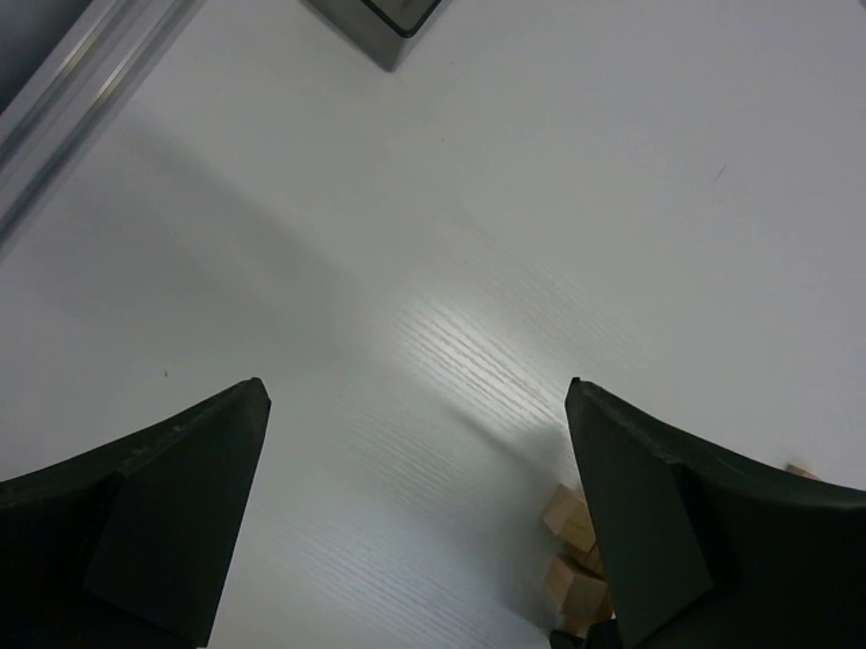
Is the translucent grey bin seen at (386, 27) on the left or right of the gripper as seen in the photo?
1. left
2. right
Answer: 1.
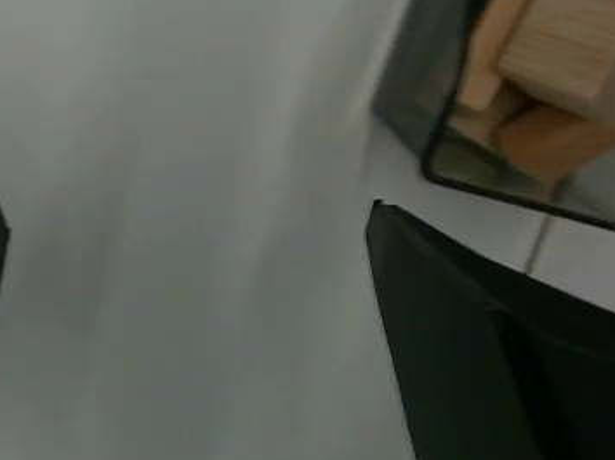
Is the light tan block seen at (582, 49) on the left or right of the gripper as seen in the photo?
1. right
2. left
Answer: 1.
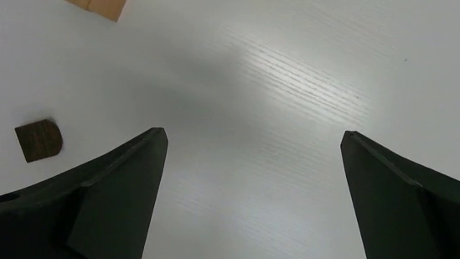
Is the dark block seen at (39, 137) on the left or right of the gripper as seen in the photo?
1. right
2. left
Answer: 2.
